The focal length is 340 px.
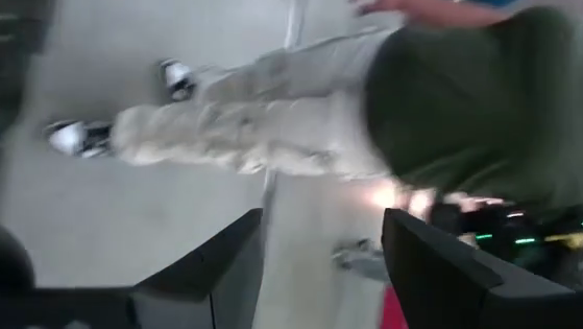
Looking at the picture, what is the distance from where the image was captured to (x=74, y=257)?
3.340 feet

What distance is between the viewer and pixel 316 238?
2215 mm

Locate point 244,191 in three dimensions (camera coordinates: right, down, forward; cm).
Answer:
(-22.6, 13.1, 163.3)

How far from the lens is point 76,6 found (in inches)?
35.75

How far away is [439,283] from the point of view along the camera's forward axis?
0.232ft

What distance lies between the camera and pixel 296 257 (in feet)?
6.724

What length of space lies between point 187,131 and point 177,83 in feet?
1.170

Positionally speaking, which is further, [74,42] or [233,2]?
[233,2]

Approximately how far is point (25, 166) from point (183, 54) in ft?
1.949

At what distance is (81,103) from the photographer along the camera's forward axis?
0.958 metres

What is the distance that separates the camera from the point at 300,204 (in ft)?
6.594

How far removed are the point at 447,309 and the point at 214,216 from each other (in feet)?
4.862

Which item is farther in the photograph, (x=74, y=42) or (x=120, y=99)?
(x=120, y=99)

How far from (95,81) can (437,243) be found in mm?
1118

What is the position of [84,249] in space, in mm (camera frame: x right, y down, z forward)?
(-639, 261, 1041)

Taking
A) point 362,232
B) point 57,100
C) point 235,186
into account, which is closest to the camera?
point 57,100

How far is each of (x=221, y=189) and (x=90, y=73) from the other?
2.320ft

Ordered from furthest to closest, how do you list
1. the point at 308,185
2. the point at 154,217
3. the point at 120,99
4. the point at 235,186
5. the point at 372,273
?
1. the point at 372,273
2. the point at 308,185
3. the point at 235,186
4. the point at 154,217
5. the point at 120,99

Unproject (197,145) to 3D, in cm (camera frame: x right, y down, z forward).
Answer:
(-22.3, -4.4, 80.3)

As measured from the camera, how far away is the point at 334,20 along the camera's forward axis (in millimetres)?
1964

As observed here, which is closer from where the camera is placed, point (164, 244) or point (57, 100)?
point (57, 100)

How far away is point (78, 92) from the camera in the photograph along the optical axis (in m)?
0.947

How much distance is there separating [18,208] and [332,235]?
6.014 feet
